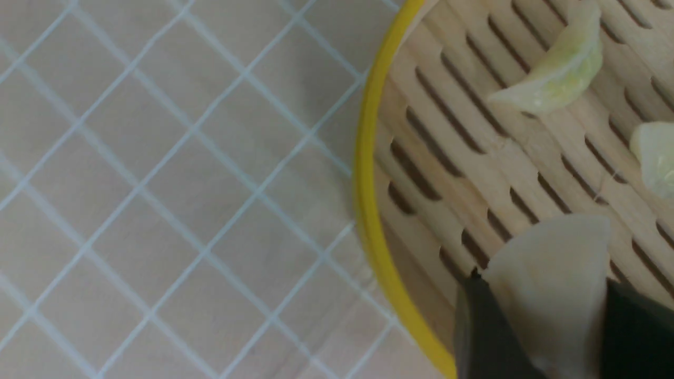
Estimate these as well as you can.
[request] Need depth of the small cream-beige toy dumpling at column 548, row 285 from the camera. Report lengths in cm. Digits only.
[reply] 11.2
